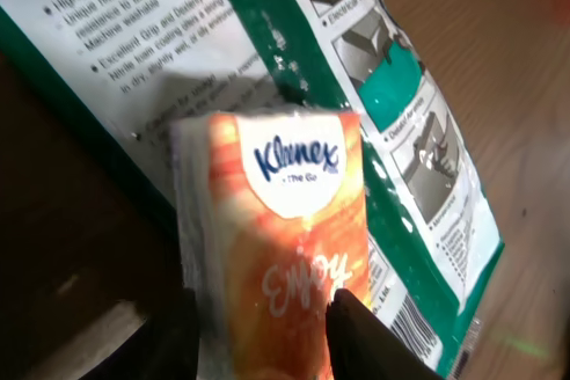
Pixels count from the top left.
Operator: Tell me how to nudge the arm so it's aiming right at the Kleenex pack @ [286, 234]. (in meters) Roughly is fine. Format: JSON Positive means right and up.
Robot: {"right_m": 0.01, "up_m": 0.02}
